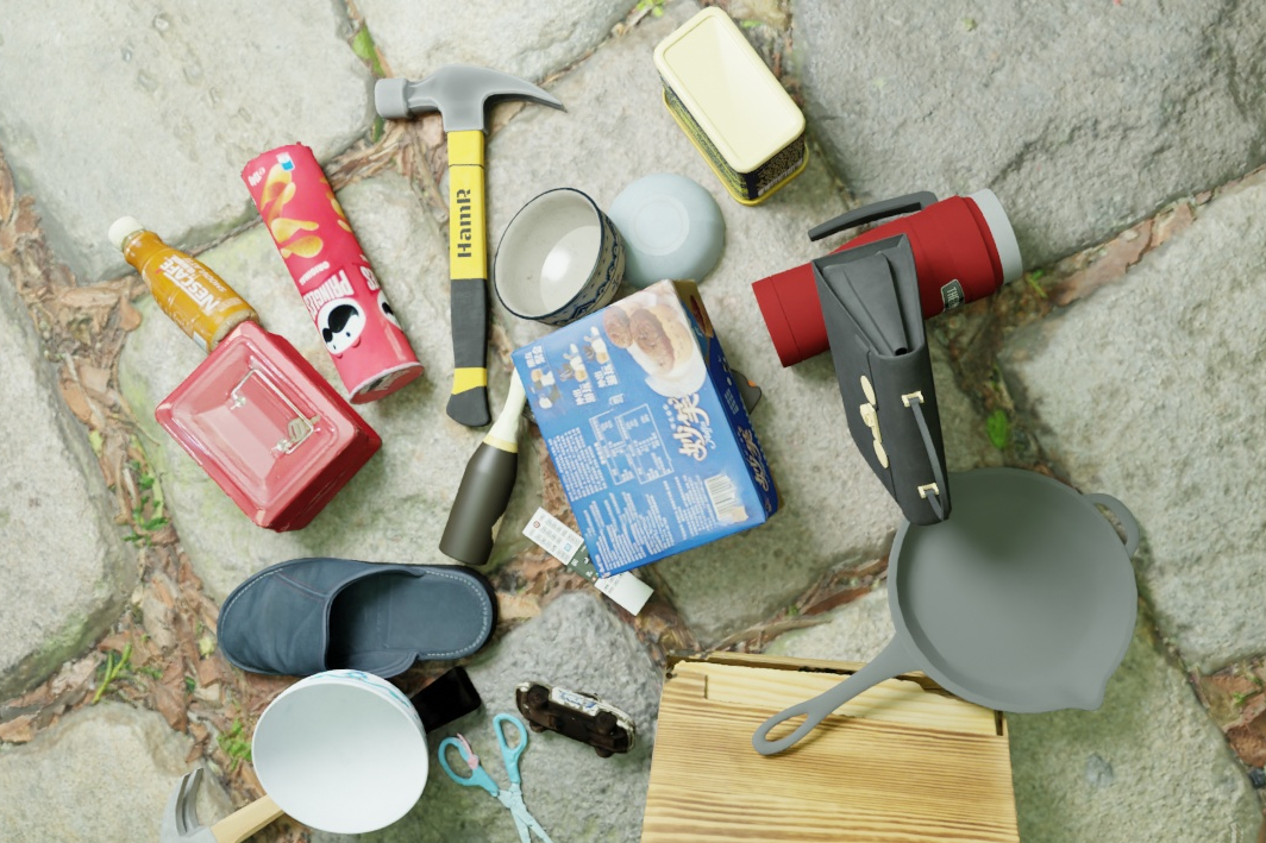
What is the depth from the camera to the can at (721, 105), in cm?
89.7
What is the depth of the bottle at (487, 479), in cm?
95.6
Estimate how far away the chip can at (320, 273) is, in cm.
97.8
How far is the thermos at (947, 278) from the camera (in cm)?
88.7
